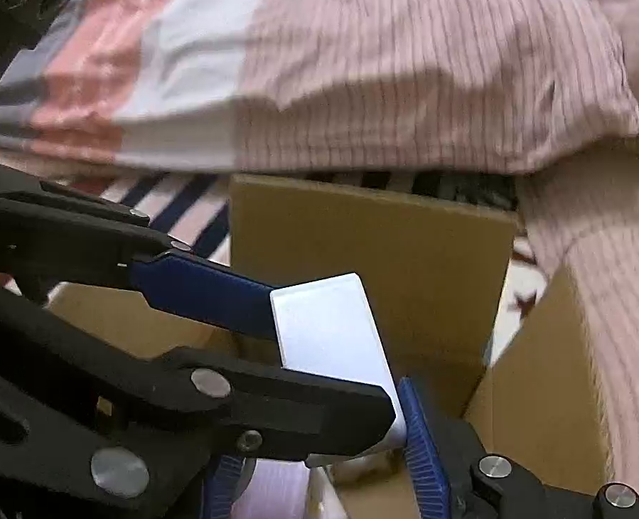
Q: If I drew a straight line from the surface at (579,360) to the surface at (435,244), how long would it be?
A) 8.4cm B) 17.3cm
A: A)
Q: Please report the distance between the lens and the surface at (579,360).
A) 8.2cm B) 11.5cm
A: B)
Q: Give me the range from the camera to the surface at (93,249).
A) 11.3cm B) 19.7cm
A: A)
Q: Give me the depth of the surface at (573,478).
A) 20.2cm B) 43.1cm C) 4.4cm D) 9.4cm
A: D)
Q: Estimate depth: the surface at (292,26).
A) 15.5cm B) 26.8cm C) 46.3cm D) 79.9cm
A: C)
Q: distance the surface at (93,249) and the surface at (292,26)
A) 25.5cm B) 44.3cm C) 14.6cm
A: B)
